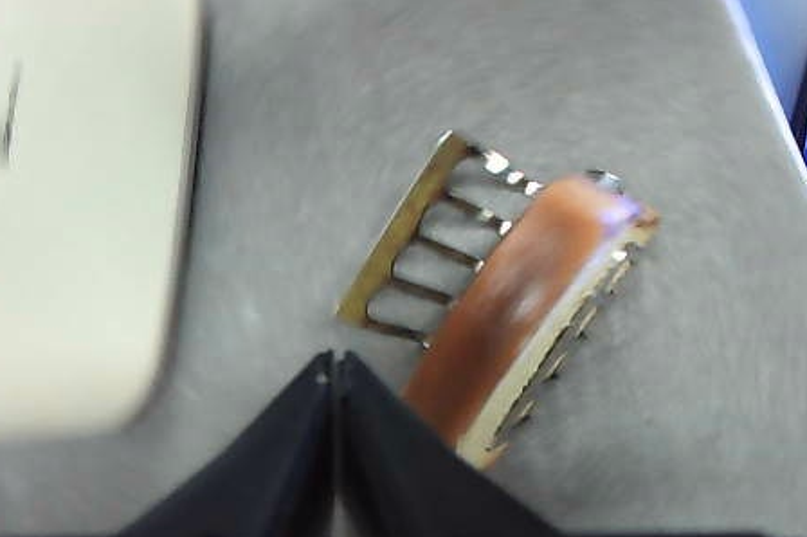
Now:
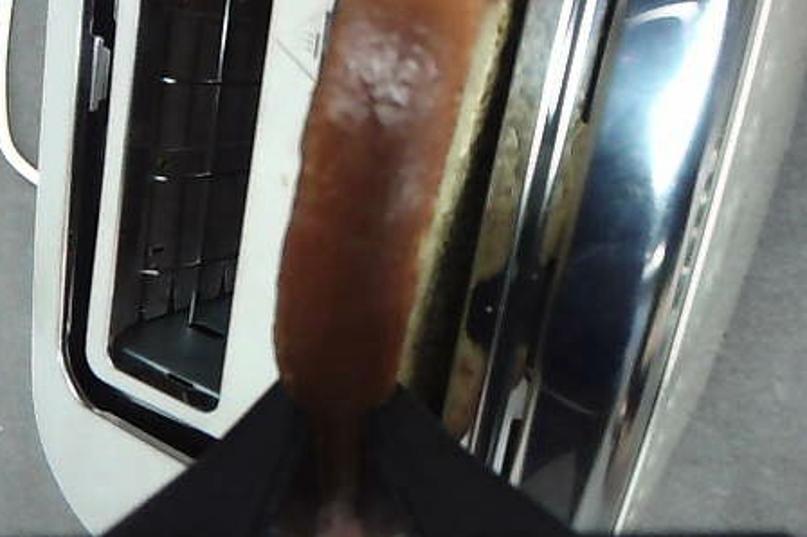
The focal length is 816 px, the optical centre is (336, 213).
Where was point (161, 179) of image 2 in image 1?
out of view
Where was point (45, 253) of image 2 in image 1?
out of view
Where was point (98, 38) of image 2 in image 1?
out of view
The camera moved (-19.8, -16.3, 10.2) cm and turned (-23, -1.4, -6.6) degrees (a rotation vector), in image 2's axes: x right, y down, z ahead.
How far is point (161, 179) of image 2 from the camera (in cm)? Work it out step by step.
In image 1: out of view, so can't triangulate
Estimated depth: about 21.1 cm
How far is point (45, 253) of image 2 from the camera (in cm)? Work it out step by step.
In image 1: out of view, so can't triangulate
Estimated depth: about 21.2 cm
